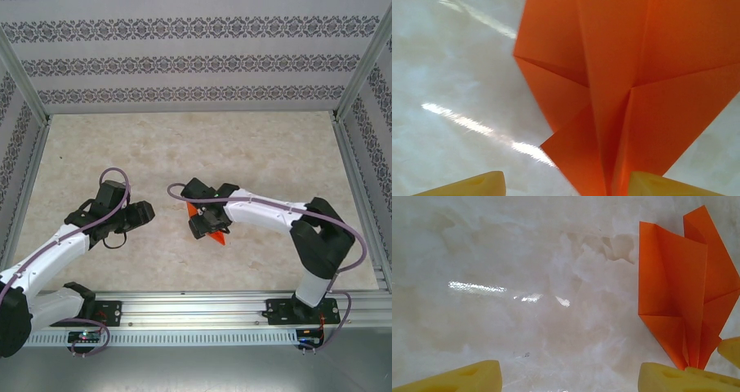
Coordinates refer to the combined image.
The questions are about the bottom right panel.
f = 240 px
### hmm, the paper plane near column 682, row 289... left of my hand or right?
right

### How far does the camera sit from the paper plane near column 682, row 289? In m, please. Just the number.
0.251

